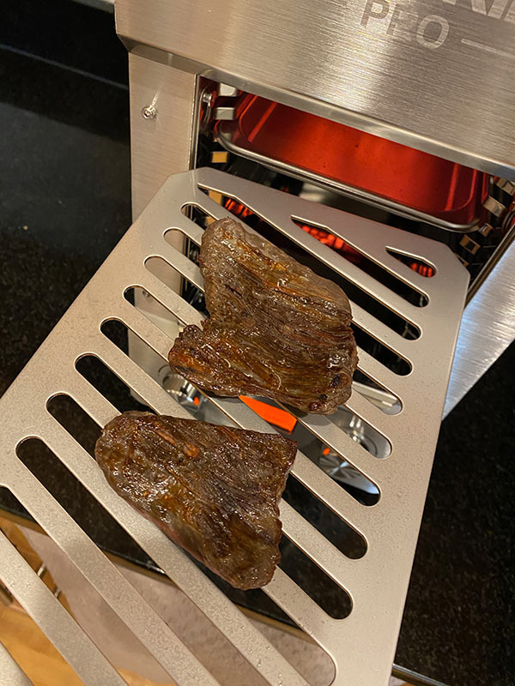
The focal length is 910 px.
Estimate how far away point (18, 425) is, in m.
0.548
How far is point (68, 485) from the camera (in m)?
0.798
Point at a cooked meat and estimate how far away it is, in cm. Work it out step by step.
Location: (203, 487)
Endpoints: (109, 422), (279, 540)
Span in pixels = √((279 − 109)² + (540 − 422)²) = 207 px
Actual span ≈ 12.5 cm
Depth = focal length × actual span ÷ span in pixels = 910 × 12.5 ÷ 207 = 55.0 cm
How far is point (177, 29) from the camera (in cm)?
58.0
